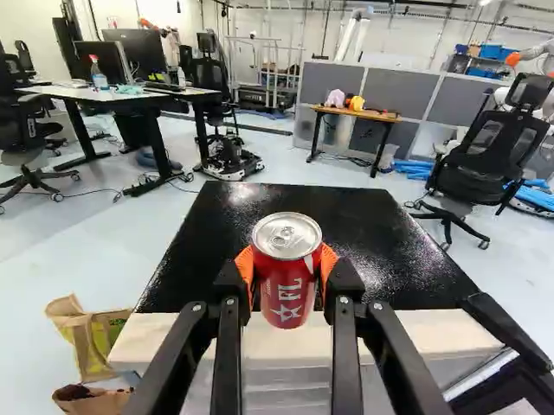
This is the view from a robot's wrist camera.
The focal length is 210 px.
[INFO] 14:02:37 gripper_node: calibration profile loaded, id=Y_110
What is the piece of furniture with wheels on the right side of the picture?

A black office chair

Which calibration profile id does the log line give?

The log line gives the profile id as Y_110.

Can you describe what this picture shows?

A gripper holds a red can in front of a black-topped table, with desks, office chairs and equipment around the room behind it.

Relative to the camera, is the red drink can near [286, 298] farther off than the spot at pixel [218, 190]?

no

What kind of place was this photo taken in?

A robotics lab or workshop

